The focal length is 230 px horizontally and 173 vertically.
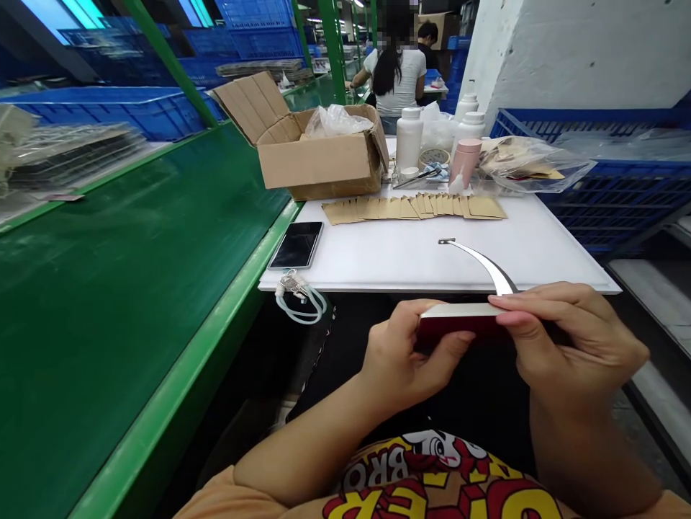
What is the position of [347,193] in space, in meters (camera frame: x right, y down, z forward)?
(0.008, -0.212, 0.567)

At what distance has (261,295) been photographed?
0.44 metres

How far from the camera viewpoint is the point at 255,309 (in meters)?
0.43

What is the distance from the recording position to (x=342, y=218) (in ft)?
1.72

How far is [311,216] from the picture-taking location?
547 mm

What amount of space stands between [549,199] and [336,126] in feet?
2.13

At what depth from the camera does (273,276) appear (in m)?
0.43

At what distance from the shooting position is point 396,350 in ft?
0.51

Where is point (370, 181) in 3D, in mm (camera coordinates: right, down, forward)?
(60, -242, 538)

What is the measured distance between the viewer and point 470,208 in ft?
1.60

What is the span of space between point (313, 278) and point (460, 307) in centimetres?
29.5

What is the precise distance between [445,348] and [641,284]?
1.06m

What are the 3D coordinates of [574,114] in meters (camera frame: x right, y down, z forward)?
(0.908, -0.772, 0.769)

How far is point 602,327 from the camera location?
10.7 cm

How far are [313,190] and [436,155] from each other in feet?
1.30

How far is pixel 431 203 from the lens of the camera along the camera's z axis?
1.723 ft

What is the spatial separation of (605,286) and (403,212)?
410 millimetres

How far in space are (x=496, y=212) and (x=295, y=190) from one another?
48.3cm
